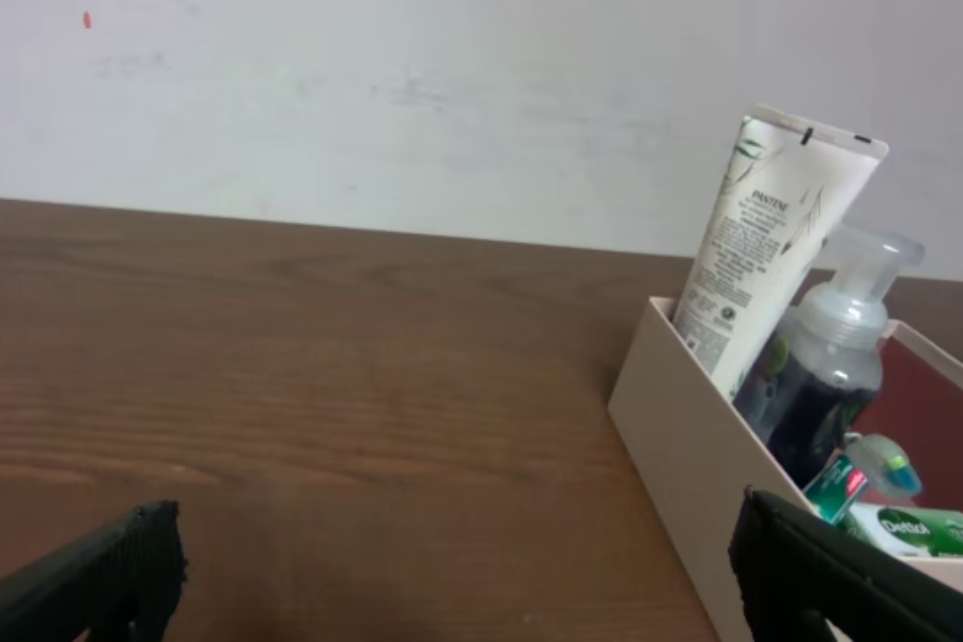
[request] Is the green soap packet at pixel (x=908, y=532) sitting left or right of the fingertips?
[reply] Should be right.
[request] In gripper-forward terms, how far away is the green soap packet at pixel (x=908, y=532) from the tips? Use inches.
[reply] 6.2 inches more.
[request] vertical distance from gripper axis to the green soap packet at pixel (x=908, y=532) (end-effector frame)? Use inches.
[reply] Approximately 6.5 inches down.
